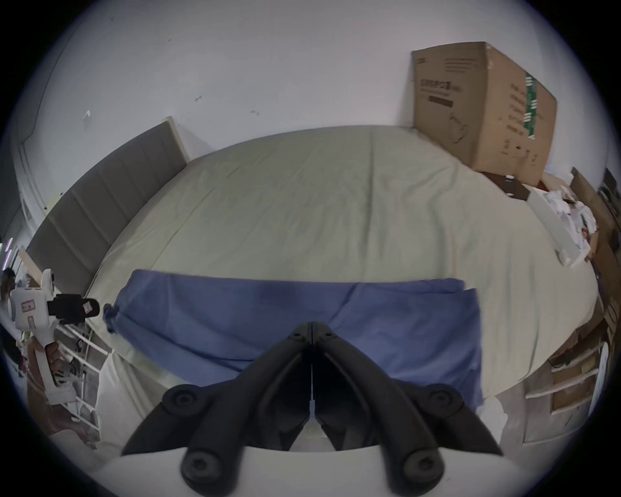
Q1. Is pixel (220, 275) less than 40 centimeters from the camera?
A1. yes

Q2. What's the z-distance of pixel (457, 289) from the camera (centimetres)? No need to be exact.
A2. approximately 20 centimeters

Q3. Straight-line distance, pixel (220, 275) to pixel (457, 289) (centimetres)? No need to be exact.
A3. approximately 37 centimeters

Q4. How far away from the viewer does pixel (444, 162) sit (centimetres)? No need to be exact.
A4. approximately 47 centimeters

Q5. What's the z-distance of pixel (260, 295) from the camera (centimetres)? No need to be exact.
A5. approximately 26 centimeters

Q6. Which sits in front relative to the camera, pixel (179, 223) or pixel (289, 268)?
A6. pixel (289, 268)

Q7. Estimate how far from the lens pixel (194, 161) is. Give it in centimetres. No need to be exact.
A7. approximately 96 centimeters

